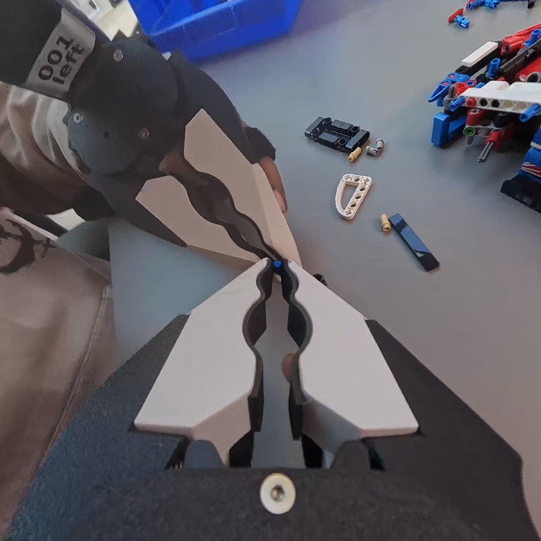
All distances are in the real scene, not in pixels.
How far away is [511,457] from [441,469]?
11.1 cm

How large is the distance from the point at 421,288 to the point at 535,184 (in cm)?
9.2

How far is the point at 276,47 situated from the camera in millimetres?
397

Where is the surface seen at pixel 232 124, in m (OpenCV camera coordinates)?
(-0.019, -0.075, 0.159)

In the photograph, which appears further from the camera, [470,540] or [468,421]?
[468,421]

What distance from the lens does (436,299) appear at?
167 millimetres

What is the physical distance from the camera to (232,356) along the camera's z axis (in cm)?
8.0

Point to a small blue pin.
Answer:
(277, 265)

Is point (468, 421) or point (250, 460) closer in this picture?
point (468, 421)

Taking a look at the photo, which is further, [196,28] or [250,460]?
[196,28]

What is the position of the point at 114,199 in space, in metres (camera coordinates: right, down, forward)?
(-0.090, -0.040, 0.178)

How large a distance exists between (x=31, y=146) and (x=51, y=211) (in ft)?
0.294

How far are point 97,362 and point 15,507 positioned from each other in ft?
0.316

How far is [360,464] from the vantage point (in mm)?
53

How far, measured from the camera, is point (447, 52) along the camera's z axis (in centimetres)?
27.1

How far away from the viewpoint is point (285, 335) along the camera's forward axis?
0.626 ft

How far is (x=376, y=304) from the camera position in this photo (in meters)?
0.179

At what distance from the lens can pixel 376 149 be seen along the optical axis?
23.7 centimetres
